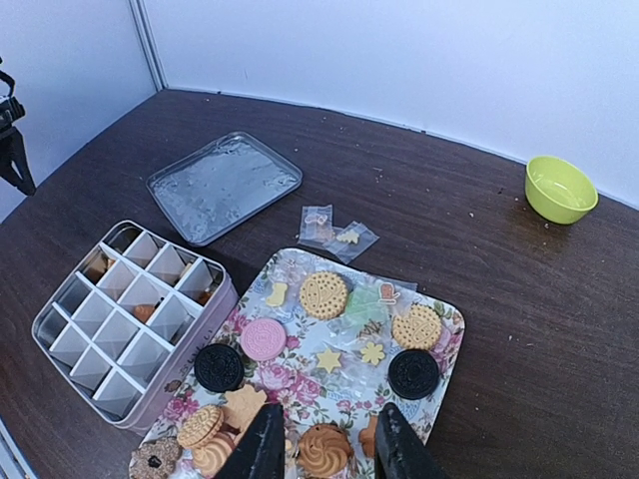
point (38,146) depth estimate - 545 mm.
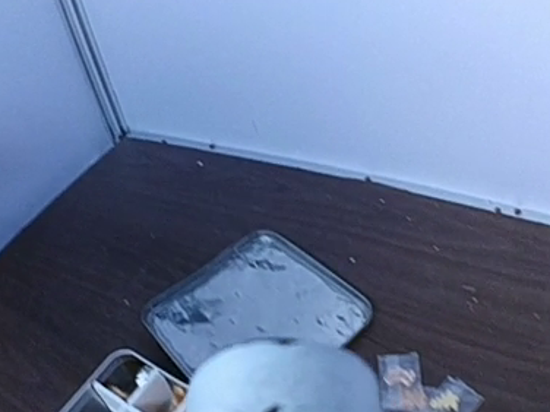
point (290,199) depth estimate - 648 mm.
